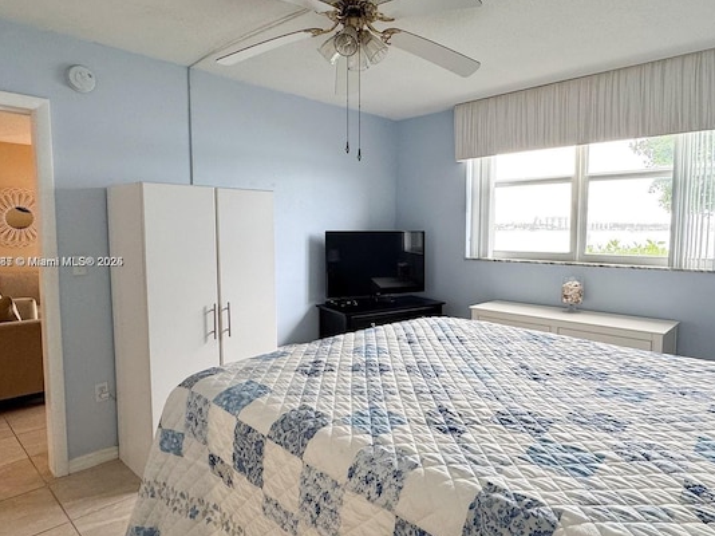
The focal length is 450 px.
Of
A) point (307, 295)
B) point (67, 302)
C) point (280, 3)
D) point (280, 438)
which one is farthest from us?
point (307, 295)

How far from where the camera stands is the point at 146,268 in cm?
246

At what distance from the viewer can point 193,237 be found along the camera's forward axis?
264 cm

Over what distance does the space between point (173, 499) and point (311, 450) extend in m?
0.78

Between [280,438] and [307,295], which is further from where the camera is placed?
[307,295]

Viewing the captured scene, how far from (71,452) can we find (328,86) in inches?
115

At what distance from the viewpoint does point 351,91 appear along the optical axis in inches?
140

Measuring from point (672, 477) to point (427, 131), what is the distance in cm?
376

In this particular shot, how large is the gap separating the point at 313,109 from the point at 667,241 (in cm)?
289

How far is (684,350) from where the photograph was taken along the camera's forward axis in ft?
9.63

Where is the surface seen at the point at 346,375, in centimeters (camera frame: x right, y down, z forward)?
(-4, 40, 170)

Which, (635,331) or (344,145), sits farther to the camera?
(344,145)

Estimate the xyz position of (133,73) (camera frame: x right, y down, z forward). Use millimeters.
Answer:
(-1366, -1193, 2816)

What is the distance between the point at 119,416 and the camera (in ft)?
9.32

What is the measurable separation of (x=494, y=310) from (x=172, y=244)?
2.32 meters

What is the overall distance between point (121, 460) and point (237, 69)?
8.55 ft

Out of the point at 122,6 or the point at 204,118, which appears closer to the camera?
the point at 122,6

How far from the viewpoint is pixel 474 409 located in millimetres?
1371

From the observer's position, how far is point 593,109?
313 centimetres

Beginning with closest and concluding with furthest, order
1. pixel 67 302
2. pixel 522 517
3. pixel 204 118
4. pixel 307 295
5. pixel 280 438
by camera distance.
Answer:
pixel 522 517, pixel 280 438, pixel 67 302, pixel 204 118, pixel 307 295

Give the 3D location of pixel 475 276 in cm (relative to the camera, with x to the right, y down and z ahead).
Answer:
(108, 8, 404)

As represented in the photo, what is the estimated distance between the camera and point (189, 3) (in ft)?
7.16

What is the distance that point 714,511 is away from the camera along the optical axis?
86cm
